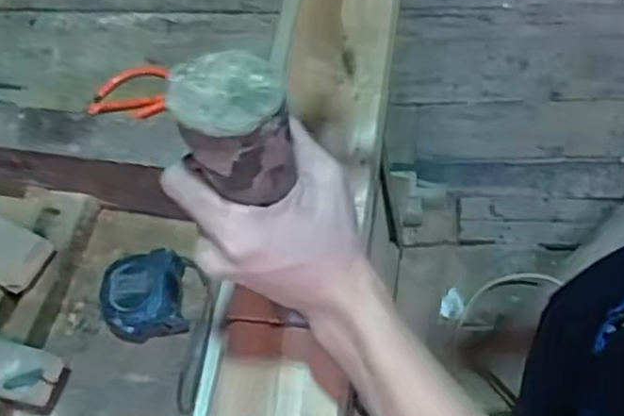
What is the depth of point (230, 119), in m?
0.297
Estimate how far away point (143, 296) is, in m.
0.586
